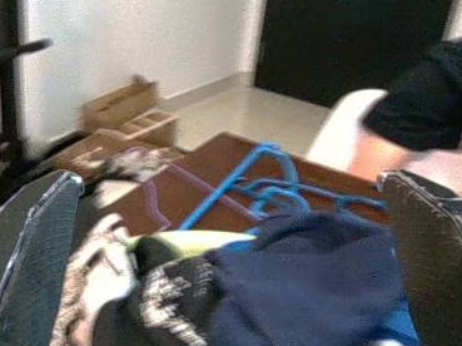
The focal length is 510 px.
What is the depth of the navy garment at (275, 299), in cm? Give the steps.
Real size ≈ 9.1 cm
Edges: (216, 280), (374, 332)
Apparent size = √((374 − 216)² + (332 − 280)²) = 166 px
Distance from the camera = focal length × real size ÷ apparent size = 510 × 9.1 ÷ 166 = 28.0 cm
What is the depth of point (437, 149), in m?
0.881
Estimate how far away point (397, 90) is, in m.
0.884
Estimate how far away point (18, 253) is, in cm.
7.7
